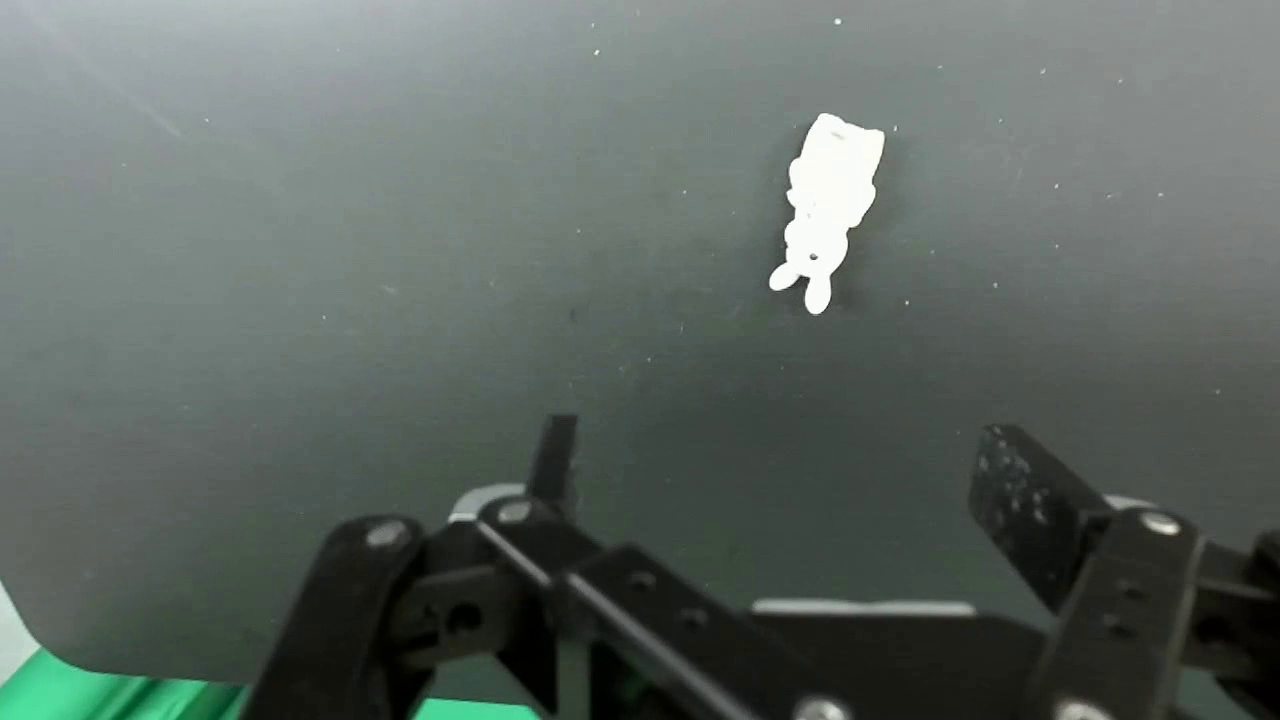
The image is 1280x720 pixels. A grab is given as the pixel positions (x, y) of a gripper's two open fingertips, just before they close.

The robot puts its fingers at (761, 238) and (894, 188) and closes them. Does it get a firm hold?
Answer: Yes

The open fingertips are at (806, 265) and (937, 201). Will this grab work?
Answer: No

